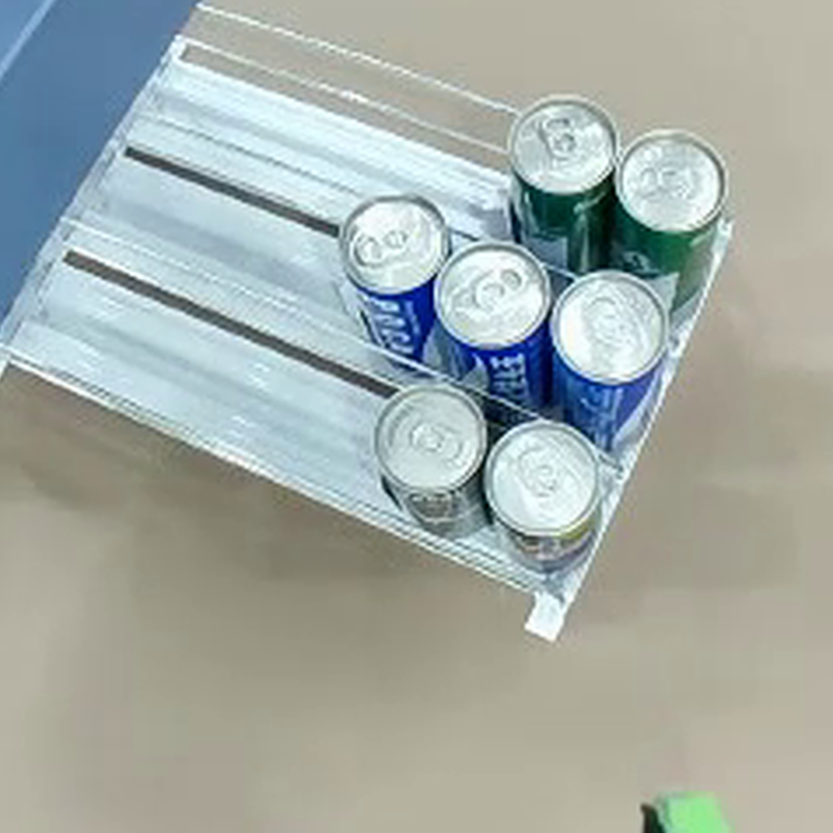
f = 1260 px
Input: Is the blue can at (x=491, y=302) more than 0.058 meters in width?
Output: no
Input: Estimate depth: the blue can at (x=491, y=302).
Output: 0.551 meters.
